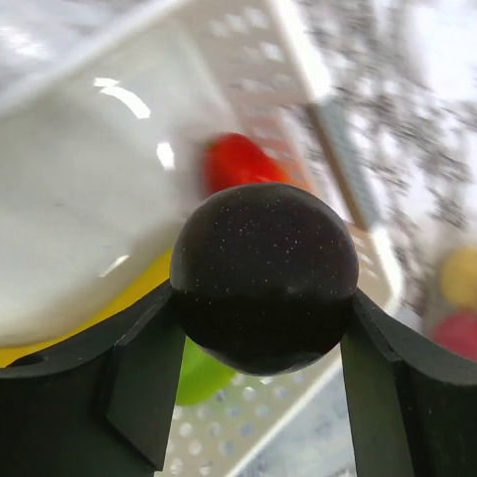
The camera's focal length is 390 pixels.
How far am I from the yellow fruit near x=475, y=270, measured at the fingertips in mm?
296
